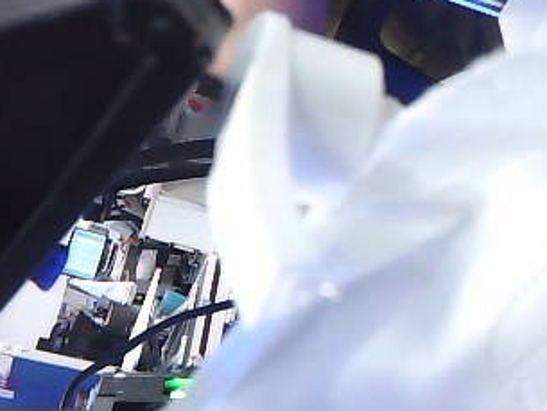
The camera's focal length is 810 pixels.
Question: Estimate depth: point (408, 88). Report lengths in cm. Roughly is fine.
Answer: Approximately 86 cm.

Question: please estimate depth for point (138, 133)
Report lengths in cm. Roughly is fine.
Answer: Close to 9 cm.

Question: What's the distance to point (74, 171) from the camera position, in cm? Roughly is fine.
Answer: It's about 10 cm away.

